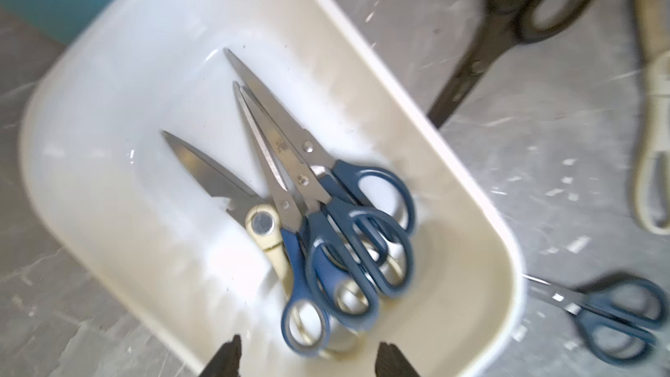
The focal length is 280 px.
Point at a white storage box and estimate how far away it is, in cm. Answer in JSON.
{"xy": [144, 76], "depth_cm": 16.1}
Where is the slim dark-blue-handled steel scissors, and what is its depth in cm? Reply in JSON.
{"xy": [598, 312], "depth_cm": 21.7}
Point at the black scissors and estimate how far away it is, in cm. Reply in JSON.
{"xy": [510, 28], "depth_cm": 18.8}
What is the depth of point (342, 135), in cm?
19.1
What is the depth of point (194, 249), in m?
0.195
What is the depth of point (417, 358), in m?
0.172
